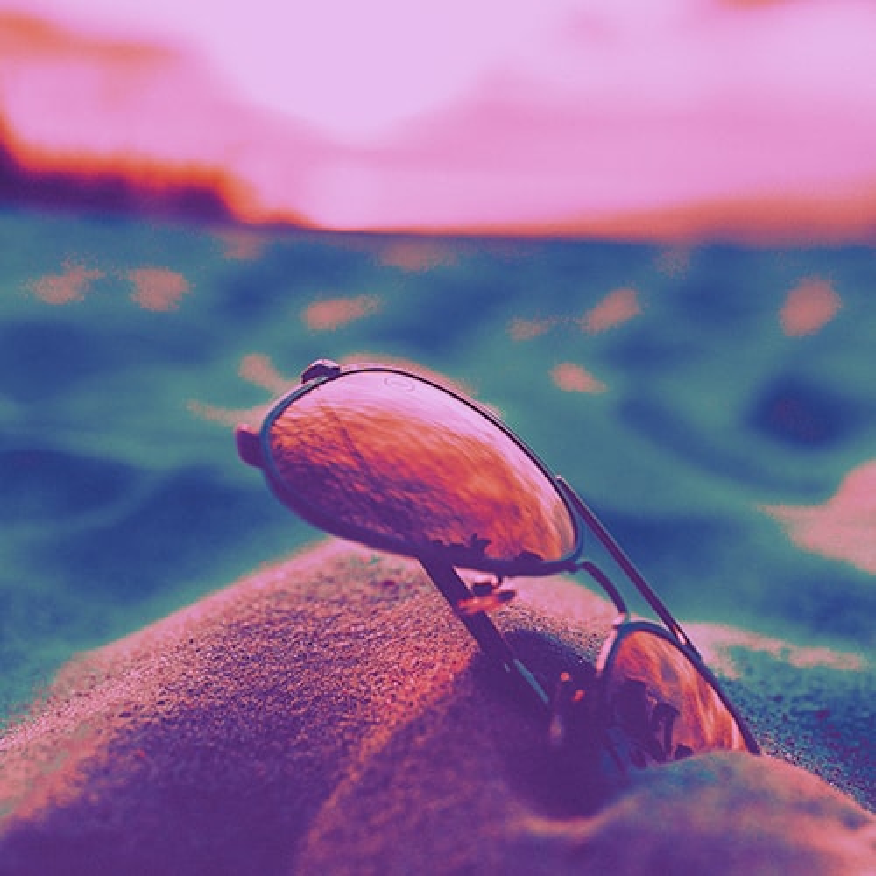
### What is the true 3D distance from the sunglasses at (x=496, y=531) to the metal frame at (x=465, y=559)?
12 millimetres

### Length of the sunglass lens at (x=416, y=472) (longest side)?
60 millimetres

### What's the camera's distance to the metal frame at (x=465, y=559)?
199 millimetres

